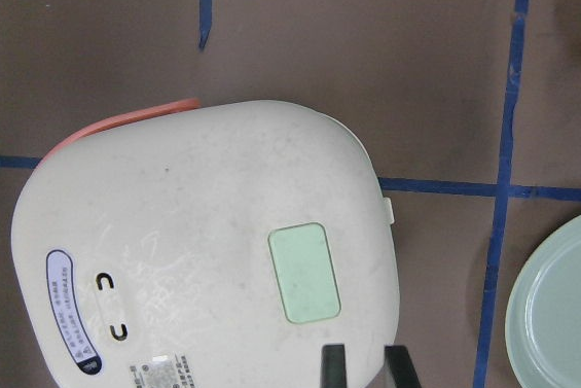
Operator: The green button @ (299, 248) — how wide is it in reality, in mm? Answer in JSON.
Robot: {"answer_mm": 26}
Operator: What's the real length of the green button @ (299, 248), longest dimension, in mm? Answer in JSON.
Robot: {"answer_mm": 44}
